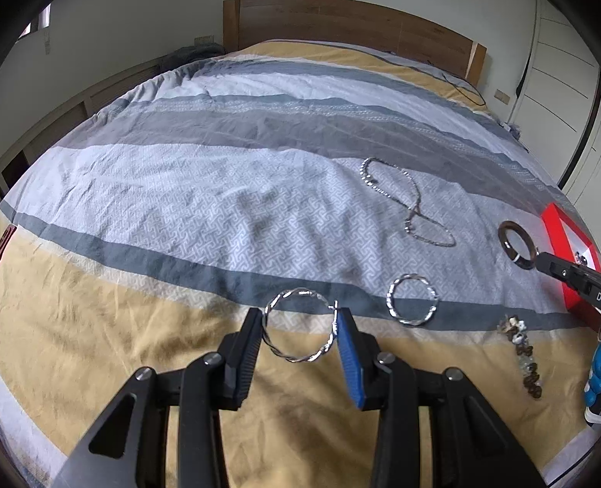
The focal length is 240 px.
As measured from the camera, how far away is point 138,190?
0.21 meters

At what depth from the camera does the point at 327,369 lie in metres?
0.13

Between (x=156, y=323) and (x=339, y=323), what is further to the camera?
(x=156, y=323)

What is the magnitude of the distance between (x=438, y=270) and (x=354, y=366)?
13.7 cm

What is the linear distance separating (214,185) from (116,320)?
0.15 m

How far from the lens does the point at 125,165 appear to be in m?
0.24

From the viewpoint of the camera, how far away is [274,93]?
45.1 centimetres

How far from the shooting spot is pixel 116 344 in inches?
4.47

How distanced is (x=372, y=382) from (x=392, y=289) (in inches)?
4.07

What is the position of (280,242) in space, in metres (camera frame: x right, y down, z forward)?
(-0.015, -0.001, 0.180)

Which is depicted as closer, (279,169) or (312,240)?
(312,240)

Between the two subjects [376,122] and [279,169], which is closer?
[279,169]

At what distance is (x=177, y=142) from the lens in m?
0.28

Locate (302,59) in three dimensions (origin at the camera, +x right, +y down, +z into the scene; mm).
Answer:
(12, -884, 878)

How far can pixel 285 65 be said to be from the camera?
0.76 m

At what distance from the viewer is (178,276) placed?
0.509 feet

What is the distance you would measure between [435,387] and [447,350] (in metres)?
0.09
